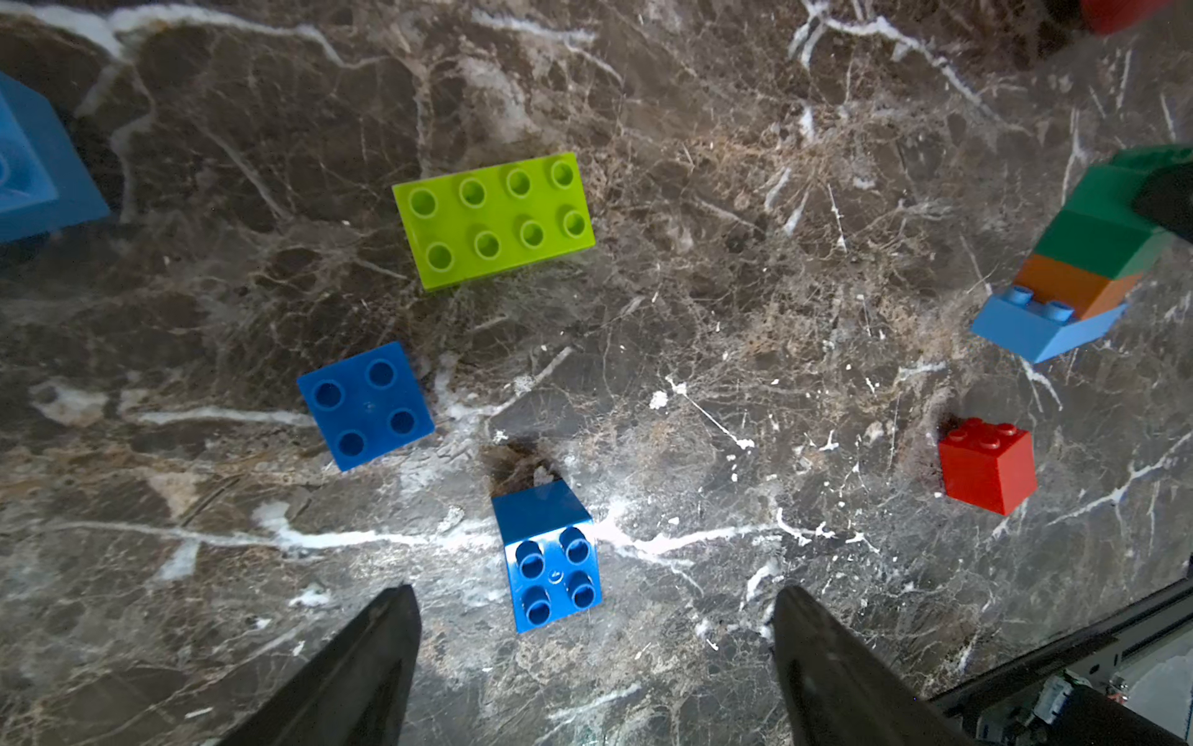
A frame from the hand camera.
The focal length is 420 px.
### length the lime green oblong brick @ (486, 221) please
around 0.063 m

